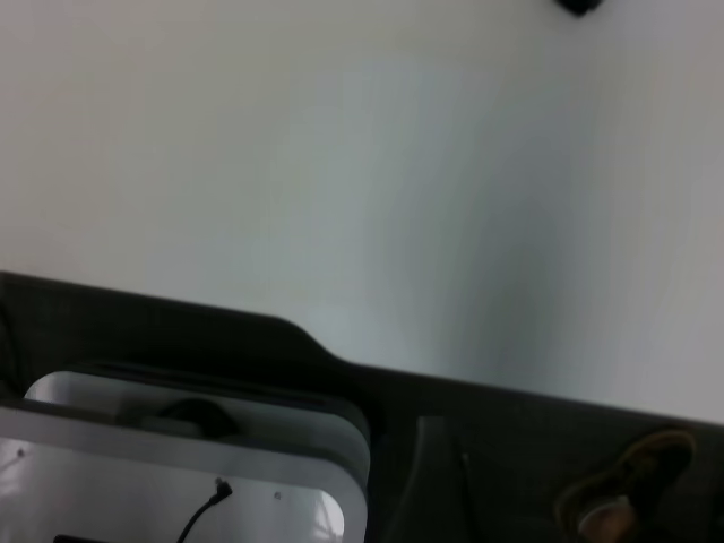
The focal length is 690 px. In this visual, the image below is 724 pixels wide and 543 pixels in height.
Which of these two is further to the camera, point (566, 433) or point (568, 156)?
point (566, 433)

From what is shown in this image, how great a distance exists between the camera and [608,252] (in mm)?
501

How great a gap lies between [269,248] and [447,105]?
165 mm

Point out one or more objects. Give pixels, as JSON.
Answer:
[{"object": "shoe", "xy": [627, 485]}, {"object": "white box", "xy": [180, 476]}]

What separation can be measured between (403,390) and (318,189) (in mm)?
202

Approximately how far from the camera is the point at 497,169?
497 millimetres

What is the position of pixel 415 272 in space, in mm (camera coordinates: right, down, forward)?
(44, -4, 509)

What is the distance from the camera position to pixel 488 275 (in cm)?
50.7

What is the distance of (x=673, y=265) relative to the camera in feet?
1.640

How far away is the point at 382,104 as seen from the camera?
49.5cm

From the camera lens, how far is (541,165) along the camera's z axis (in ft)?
1.625

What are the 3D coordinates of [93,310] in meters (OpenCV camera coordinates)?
(-0.227, 0.029, 0.599)

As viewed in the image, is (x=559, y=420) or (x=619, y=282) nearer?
(x=619, y=282)

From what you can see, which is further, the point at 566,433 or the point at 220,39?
the point at 566,433

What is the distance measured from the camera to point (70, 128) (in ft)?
1.665

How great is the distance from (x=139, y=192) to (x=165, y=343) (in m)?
0.139

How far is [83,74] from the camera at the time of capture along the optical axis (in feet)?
1.647
